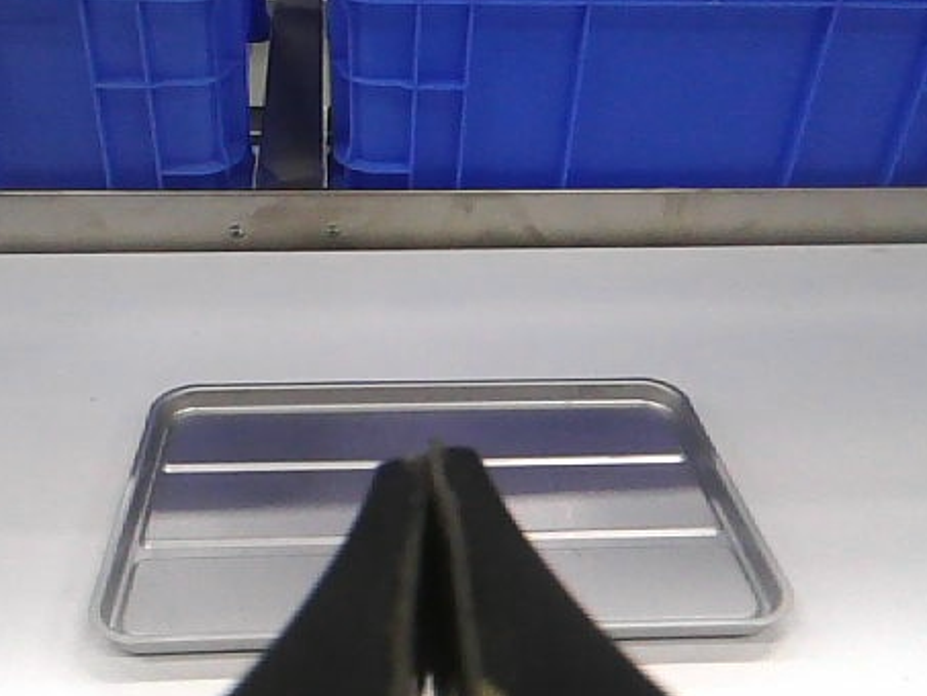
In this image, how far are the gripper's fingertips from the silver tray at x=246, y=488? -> 29.9cm.
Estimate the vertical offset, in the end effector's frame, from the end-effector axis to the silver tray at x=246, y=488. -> Down 15.7cm.
